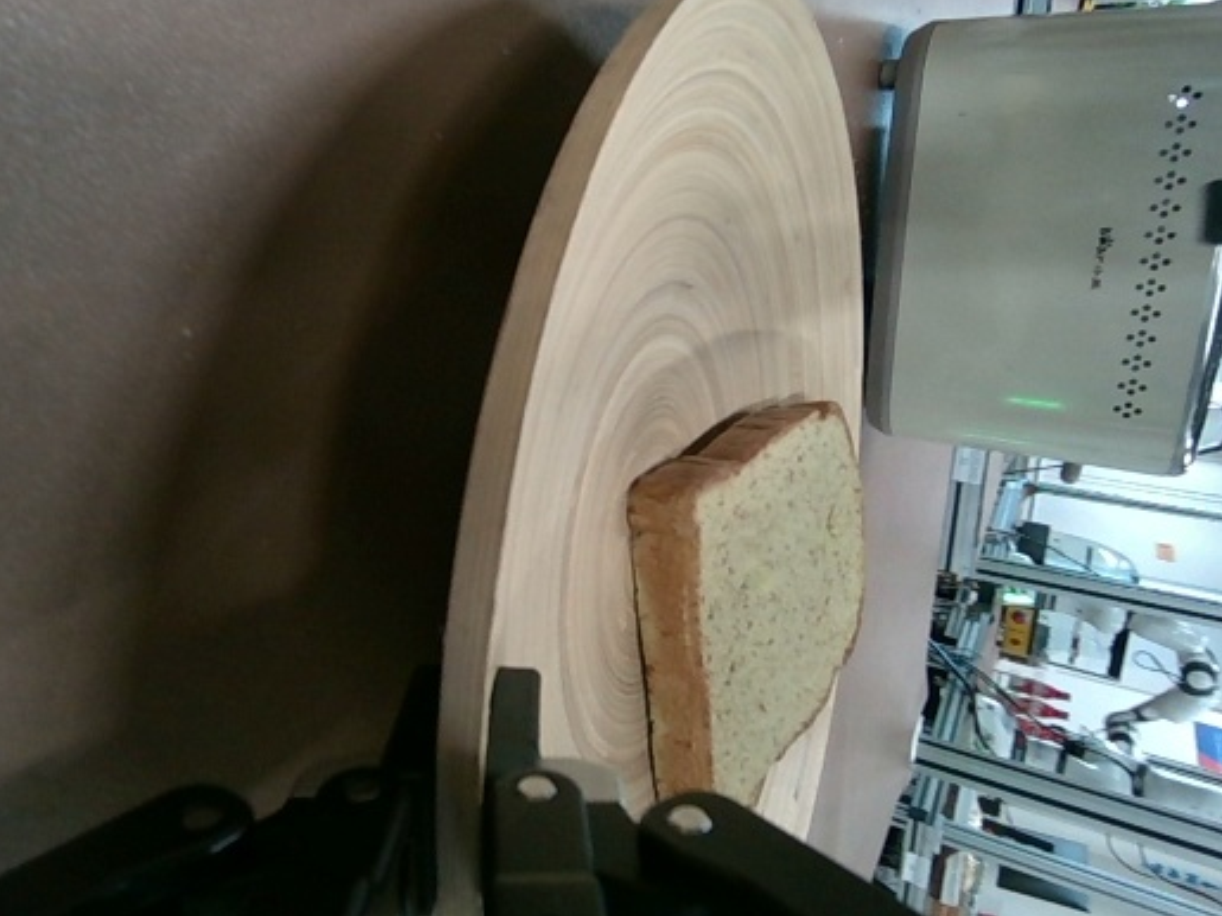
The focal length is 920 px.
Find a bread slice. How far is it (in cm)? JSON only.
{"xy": [746, 523], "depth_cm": 25.9}
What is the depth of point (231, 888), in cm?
10.6
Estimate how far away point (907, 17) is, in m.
0.56
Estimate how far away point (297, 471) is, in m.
0.16
